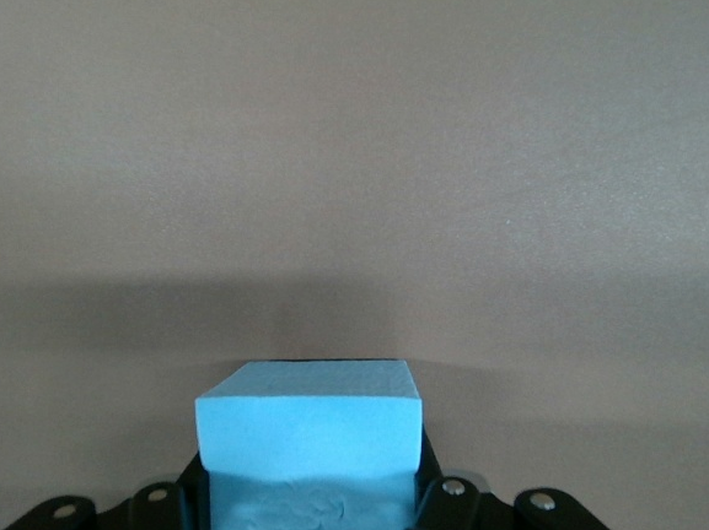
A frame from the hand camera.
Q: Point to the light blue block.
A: column 312, row 434
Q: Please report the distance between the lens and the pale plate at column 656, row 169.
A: not found
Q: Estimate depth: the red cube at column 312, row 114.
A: no red cube in this image
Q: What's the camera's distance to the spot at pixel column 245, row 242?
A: 18.9 cm
